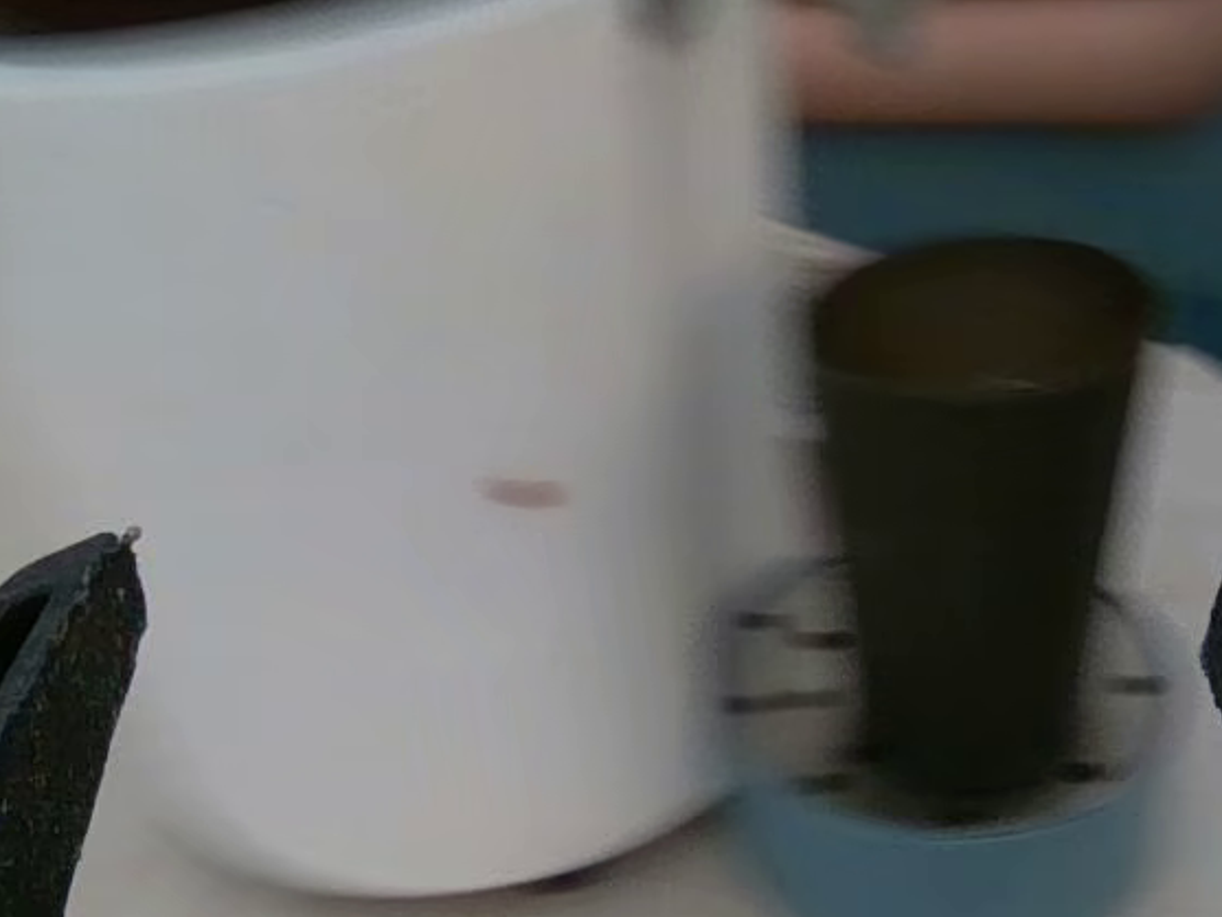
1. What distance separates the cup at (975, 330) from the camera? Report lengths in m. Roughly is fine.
0.34 m
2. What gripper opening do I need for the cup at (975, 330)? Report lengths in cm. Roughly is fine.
6 cm
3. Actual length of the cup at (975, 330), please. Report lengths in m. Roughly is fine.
0.14 m
